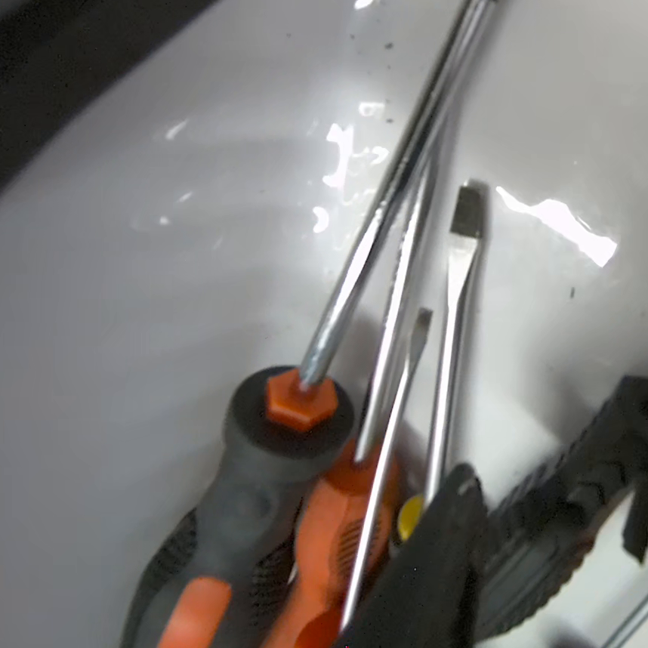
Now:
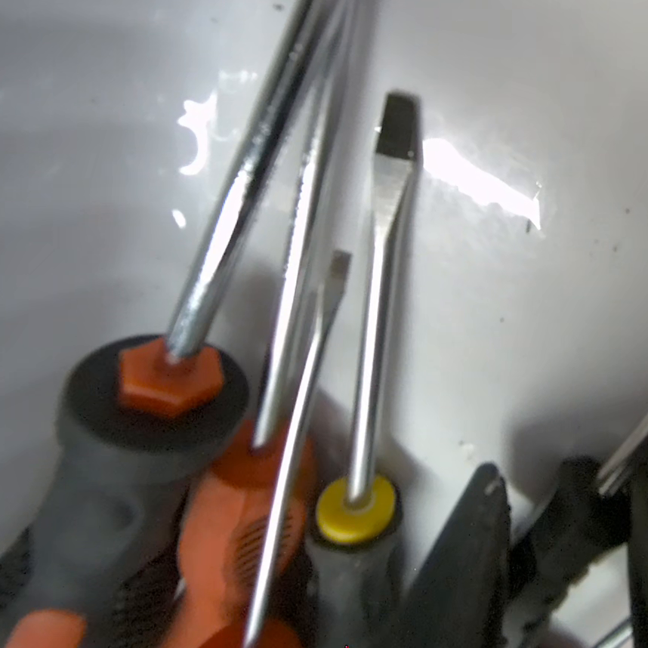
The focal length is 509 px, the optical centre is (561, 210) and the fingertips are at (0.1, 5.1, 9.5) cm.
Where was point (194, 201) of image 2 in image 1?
[323, 260]
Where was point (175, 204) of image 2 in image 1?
[310, 263]
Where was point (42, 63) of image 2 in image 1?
[221, 169]
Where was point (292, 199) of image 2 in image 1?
[394, 266]
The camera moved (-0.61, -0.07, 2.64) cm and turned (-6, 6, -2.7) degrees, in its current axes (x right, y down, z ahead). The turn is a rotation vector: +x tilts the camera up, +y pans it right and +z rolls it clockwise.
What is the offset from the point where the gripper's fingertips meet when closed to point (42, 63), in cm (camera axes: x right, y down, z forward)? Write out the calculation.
Same point in image 1: (221, 169)
Lens distortion: small
With the camera's turn undone = (221, 169) rotated by (6, -6, 2.7) degrees = (135, 90)
Disparity in x = 135 - 42 = 93 px
Pixels from centre = 135 - 561 = -426 px
Depth = (focal length * move right - pixels from centre * move ahead) / disparity = (509 * (-0.61) - (-426) * 2.64) / 93 = (-310.49 - (-1124.64)) / 93 = 814.15 / 93 = 8.8 cm
Right of the camera: about -9.0 cm
Down from the camera: about -2.3 cm
Offset = (right, down, depth) - fingertips = (-9.0, -2.3, 8.8) - (0.1, 5.1, 9.5) = (-9.1, -7.4, -0.7) cm
Between the fingers? no
